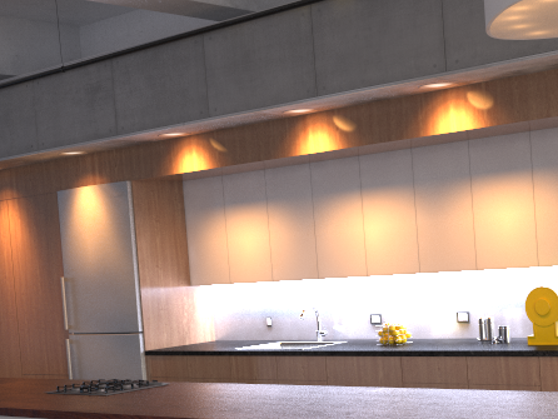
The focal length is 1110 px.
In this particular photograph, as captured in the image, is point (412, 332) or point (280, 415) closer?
point (280, 415)

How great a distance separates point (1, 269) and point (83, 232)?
1370mm

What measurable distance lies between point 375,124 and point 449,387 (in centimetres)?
182

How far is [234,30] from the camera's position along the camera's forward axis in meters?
7.65

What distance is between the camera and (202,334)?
9.59m

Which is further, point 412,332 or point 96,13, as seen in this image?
point 96,13

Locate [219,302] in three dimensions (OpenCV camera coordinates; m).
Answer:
(-0.51, 0.81, 9.65)

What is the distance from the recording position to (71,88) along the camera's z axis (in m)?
8.89

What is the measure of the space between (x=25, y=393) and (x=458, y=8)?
12.0 ft

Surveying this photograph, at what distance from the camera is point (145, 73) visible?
8285mm

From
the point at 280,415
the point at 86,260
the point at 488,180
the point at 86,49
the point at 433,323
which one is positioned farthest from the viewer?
the point at 86,49

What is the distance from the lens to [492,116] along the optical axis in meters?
6.83

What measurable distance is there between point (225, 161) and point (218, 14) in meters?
1.10

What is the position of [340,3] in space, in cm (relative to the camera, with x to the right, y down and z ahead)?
(39, -128, 701)

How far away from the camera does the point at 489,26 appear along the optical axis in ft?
15.9

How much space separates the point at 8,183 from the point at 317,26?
4.32m

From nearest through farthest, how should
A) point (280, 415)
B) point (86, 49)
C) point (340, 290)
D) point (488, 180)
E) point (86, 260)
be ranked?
1. point (280, 415)
2. point (488, 180)
3. point (340, 290)
4. point (86, 260)
5. point (86, 49)

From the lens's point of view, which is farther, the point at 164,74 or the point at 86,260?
the point at 86,260

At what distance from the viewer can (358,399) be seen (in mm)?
5631

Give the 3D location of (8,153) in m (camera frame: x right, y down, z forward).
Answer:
(-2.25, -0.46, 9.50)

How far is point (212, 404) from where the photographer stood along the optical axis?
5.91 m

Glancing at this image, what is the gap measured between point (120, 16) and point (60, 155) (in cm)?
143

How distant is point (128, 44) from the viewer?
10.0 m
